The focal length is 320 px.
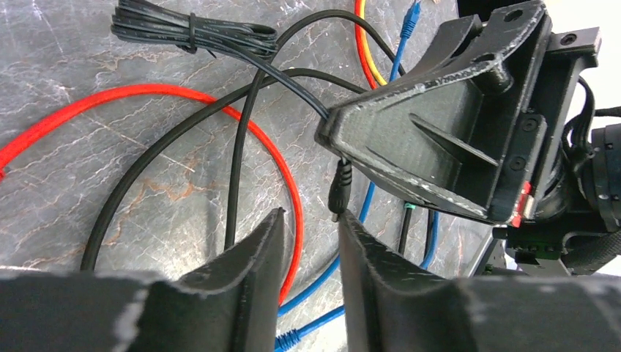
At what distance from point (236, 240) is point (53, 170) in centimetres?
11.2

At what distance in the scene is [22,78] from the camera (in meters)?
0.151

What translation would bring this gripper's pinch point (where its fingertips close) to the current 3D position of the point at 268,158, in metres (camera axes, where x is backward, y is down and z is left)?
(-0.098, -0.033, 0.035)

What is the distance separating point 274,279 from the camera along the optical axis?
3.80 inches

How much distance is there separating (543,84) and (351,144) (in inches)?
4.32

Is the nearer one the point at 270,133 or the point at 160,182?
the point at 160,182

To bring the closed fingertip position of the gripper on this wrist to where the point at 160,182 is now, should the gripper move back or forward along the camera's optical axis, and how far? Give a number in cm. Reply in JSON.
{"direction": "forward", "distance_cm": 4.2}

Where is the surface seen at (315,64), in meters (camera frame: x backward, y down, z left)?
(-0.289, -0.103, 0.001)

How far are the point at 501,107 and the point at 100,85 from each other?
205mm

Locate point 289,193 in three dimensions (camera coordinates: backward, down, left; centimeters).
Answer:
(-26.0, 1.3, 2.1)

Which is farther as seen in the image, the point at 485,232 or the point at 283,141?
the point at 485,232

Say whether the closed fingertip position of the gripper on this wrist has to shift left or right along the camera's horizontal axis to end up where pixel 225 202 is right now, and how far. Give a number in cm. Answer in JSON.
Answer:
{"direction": "left", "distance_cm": 6.1}

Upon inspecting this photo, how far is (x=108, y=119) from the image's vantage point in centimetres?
17.4

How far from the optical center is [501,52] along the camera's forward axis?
0.131 metres

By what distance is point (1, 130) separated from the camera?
0.477 feet

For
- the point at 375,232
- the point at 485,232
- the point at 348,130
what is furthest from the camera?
the point at 485,232

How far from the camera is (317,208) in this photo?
0.921ft

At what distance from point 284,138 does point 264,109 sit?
0.028 m

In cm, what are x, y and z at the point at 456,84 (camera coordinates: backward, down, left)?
(-13.3, -3.9, -5.9)

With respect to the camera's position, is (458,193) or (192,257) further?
(192,257)

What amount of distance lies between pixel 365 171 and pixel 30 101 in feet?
0.538

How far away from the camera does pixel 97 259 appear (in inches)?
6.59

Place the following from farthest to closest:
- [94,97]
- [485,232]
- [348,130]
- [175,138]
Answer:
[485,232] → [175,138] → [94,97] → [348,130]

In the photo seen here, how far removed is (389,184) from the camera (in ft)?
0.461

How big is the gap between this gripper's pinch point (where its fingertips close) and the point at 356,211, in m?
0.174

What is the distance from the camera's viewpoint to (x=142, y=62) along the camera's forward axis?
0.188 meters

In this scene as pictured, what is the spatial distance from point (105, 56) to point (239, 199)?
117 mm
